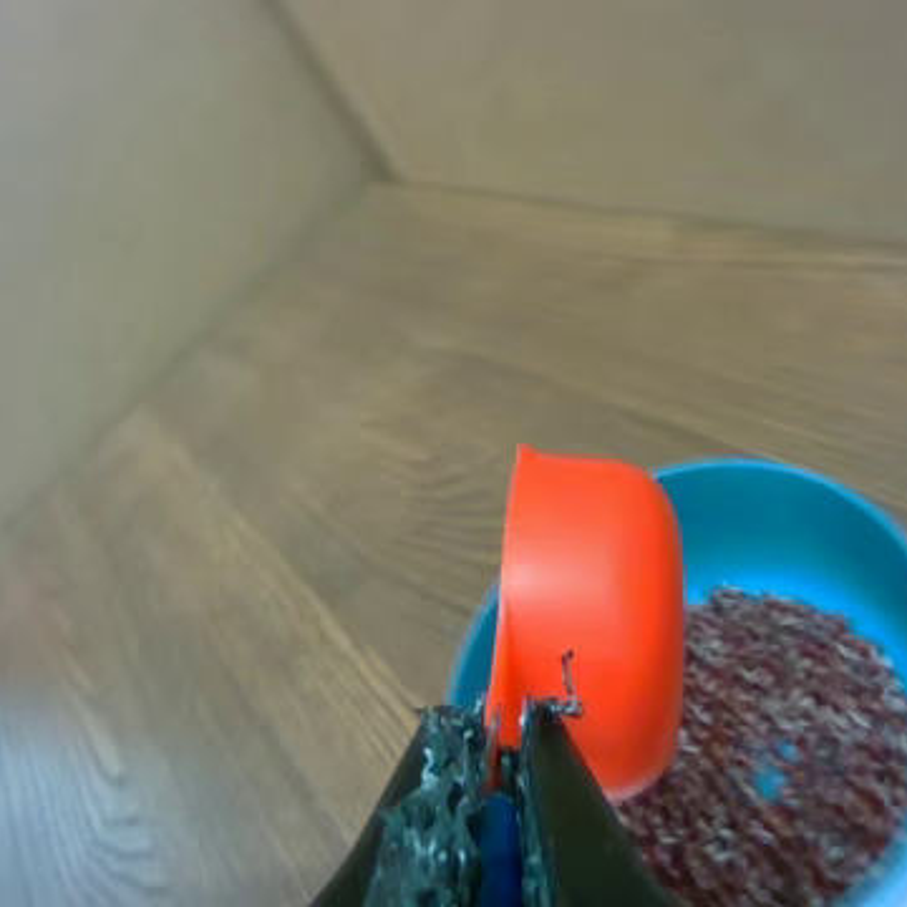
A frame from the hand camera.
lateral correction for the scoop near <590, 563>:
Right
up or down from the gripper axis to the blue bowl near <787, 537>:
Down
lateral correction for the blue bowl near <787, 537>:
Right
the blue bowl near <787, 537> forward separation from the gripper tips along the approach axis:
7.5 in
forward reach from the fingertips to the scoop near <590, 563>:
1.4 in
